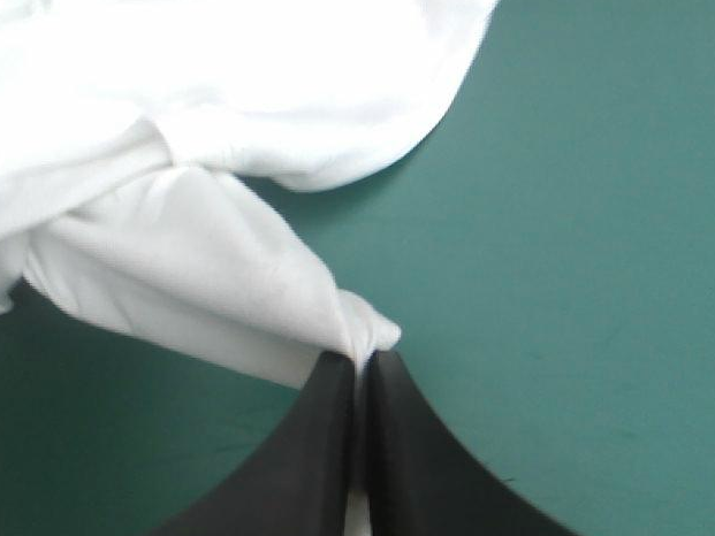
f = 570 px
What distance is the point at (149, 520) from the camera at? Use a full sentence.
The z-distance from the camera to the point at (149, 520) is 24.5 centimetres.
Estimate depth: the point at (374, 408). Use a full sentence.
The point at (374, 408) is at a depth of 9.9 centimetres.
Judging from the image, how far is the point at (94, 494) from the point at (115, 435)? Reply in plain English.
Straight-line distance, the point at (94, 494) to the point at (115, 435): 2.5 centimetres.
